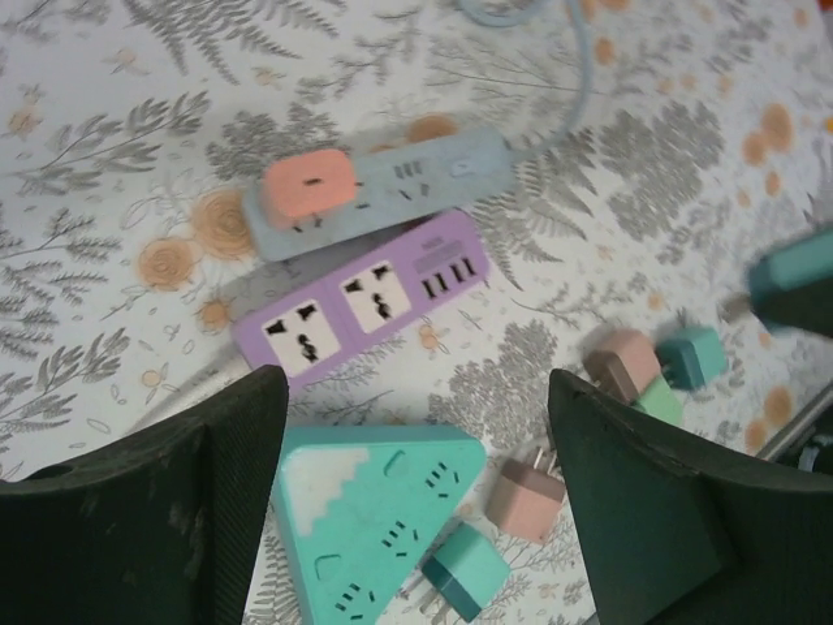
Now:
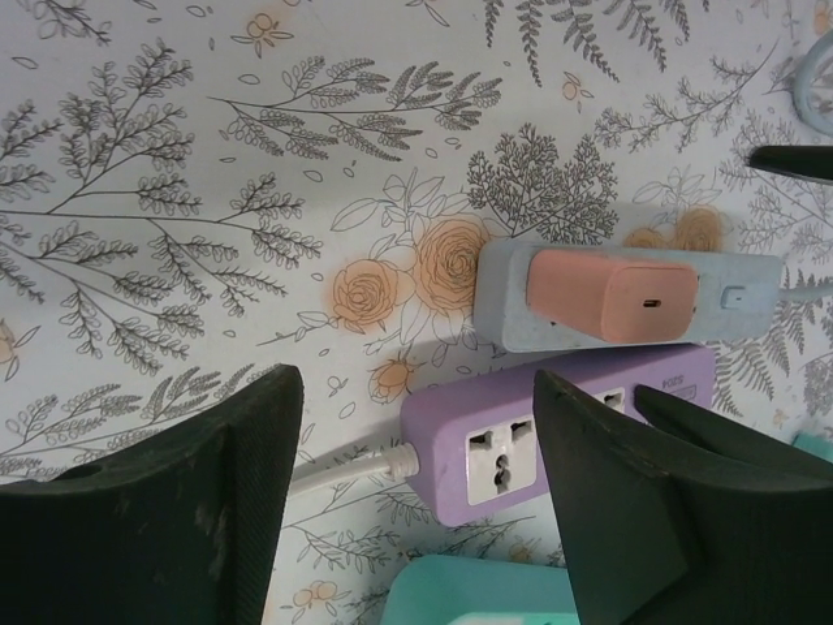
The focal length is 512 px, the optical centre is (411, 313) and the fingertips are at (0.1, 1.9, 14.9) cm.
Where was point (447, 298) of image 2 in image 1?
[231, 247]
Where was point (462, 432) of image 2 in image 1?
[258, 327]
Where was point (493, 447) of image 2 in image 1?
[289, 330]
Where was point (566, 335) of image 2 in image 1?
[315, 235]
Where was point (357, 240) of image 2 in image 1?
[144, 229]
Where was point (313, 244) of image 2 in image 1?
[113, 242]
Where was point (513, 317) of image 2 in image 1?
[264, 237]
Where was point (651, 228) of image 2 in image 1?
[385, 145]
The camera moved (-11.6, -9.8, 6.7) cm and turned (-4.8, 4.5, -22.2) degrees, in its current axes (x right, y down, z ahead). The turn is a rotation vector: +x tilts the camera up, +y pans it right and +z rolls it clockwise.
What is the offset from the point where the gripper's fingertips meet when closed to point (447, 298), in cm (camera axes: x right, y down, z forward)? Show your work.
Match in image 1: (231, 247)
Lens distortion: small
Without the rotation = (231, 247) rotated by (4.8, -4.5, 22.2) degrees = (230, 127)
Shift in x = 230 - 447 = -217 px
Pixels from centre = 230 - 411 = -181 px
Depth = (focal length · move right - pixels from centre · move ahead) / shift = (512 · (-11.6) - (-181) · 6.7) / (-217) = (-5939.2 - (-1212.7)) / (-217) = -4726.5 / (-217) = 21.8 cm
Right of the camera = (x - centre x) · depth / focal length = (447 - 411) · 21.8 / 512 = 1.5 cm
Down from the camera = (y - centre y) · depth / focal length = (298 - 313) · 21.8 / 512 = -0.6 cm
Offset = (right, down, depth) - fingertips = (1.5, -0.6, 21.8) - (0.1, 1.9, 14.9) = (1.4, -2.5, 6.9) cm
Between the fingers? no
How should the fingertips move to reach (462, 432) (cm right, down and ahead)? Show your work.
Match in image 1: (258, 327)
Lens distortion: small
Without the rotation = (258, 327) rotated by (4.8, -4.5, 22.2) degrees = (228, 216)
Shift in x = 228 - 462 = -234 px
Pixels from centre = 228 - 411 = -183 px
Depth = (focal length · move right - pixels from centre · move ahead) / shift = (512 · (-11.6) - (-183) · 6.7) / (-234) = (-5939.2 - (-1226.1)) / (-234) = -4713.1 / (-234) = 20.1 cm
Right of the camera = (x - centre x) · depth / focal length = (462 - 411) · 20.1 / 512 = 2.0 cm
Down from the camera = (y - centre y) · depth / focal length = (432 - 313) · 20.1 / 512 = 4.7 cm
Offset = (right, down, depth) - fingertips = (2.0, 4.7, 20.1) - (0.1, 1.9, 14.9) = (1.9, 2.8, 5.2) cm
Between the fingers? no
